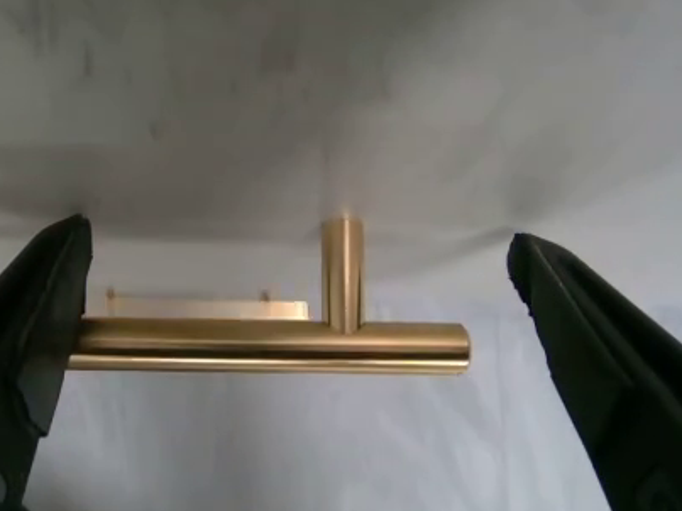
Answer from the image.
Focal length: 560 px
What's the spatial distance between pixel (225,437) and pixel (554,415), in inches?
Around 12.3 inches

does pixel (51,474) exceed 29 inches in distance from the camera
True or false?
False

Estimate how far from the lens pixel (554,415) is. Use inches.
Around 22.0 inches

I'd like the distance from the camera to pixel (368,384). Use inches.
Around 20.7 inches

What's the range from the camera to pixel (171,442), in inches?
Around 18.9 inches

